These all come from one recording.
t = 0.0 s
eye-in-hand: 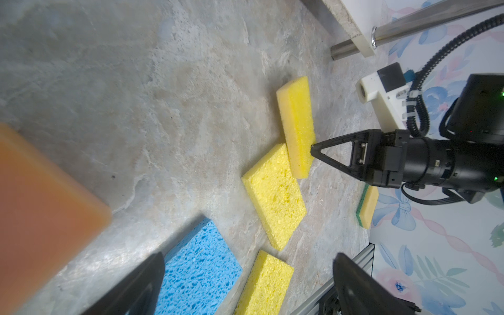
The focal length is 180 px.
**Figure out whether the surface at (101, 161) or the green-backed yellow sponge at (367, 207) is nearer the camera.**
surface at (101, 161)

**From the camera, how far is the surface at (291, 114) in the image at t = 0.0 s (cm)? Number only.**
21.5

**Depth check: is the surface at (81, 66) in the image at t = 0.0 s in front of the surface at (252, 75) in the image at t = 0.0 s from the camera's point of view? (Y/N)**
Y

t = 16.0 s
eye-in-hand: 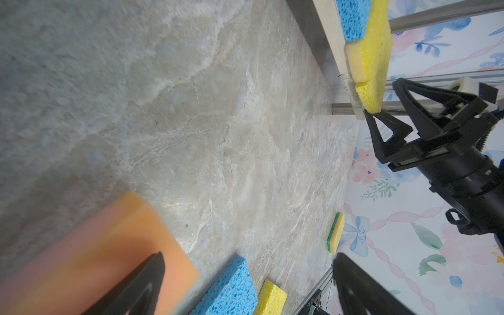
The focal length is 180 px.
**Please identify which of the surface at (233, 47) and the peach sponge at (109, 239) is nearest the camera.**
peach sponge at (109, 239)

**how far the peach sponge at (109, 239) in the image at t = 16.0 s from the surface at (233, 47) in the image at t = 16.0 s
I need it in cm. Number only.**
15.7

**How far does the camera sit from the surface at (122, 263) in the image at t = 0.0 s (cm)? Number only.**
13.9

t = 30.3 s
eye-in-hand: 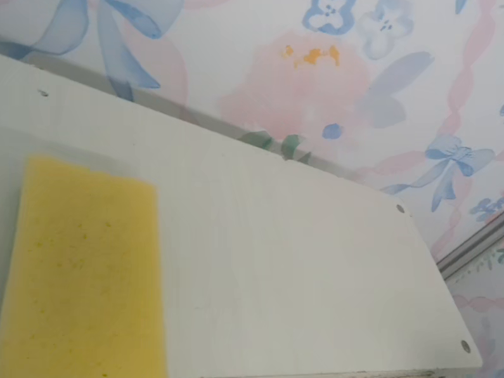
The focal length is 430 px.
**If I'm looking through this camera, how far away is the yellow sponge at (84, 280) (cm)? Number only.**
22.2

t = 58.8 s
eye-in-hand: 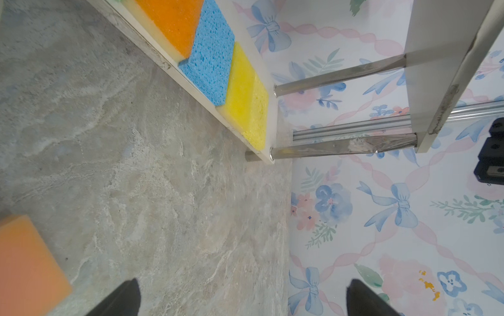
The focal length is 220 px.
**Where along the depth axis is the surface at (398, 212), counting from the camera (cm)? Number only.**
74.8

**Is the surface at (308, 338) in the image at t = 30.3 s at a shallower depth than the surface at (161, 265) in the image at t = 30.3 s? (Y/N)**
N

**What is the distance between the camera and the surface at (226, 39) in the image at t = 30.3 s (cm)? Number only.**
45.6

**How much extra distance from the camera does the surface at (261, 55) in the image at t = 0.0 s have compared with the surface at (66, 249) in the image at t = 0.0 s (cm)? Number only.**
12.1

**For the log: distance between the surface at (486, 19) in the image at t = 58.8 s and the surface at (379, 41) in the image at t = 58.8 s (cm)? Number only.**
46.3

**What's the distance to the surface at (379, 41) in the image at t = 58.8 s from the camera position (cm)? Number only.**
57.2

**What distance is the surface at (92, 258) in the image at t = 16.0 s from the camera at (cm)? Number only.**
7.7

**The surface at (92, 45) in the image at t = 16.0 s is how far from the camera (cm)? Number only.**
8.8

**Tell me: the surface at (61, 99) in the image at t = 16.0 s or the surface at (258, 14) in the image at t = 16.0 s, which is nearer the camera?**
surface at (61, 99) in the image at t = 16.0 s

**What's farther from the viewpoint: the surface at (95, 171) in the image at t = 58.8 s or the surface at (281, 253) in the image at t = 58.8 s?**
surface at (281, 253) in the image at t = 58.8 s

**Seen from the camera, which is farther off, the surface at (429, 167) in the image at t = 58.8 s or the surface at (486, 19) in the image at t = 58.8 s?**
surface at (429, 167) in the image at t = 58.8 s

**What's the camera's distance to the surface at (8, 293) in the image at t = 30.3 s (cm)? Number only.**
20.0

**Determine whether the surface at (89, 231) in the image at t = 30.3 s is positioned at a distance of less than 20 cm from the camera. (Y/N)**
N

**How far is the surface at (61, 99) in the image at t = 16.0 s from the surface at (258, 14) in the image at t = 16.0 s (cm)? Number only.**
17.3

